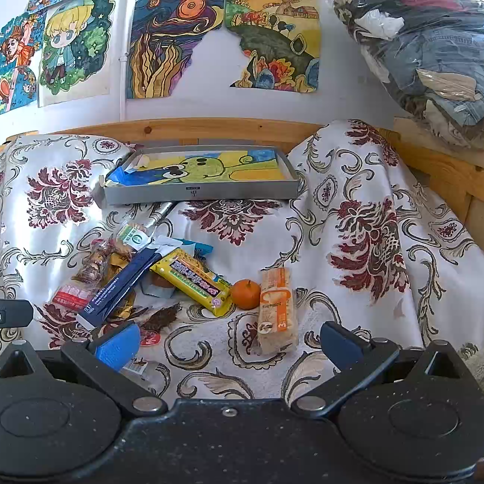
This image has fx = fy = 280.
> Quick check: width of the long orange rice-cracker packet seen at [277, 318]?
Approximately 3.5 centimetres.
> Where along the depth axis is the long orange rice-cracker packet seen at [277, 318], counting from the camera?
Its depth is about 24.7 centimetres.
